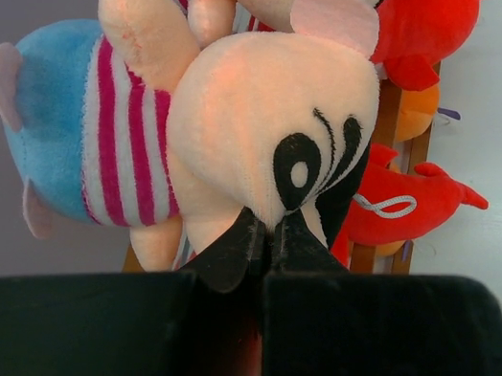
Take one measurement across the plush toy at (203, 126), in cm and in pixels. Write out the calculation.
True size ≈ 12.8 cm
Edges: (4, 122), (371, 130)
Apparent size = √((371 - 4)² + (130 - 122)²) = 367 px
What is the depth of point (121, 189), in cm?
14.0
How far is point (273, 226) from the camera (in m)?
0.108
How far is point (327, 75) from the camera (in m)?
0.115
